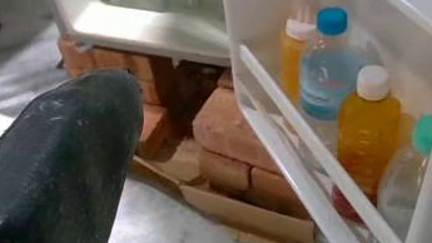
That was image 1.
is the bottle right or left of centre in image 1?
Right
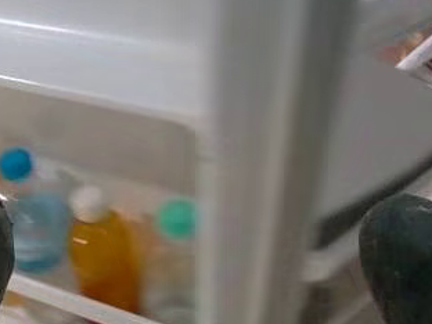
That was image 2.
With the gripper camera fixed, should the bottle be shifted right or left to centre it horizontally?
Right
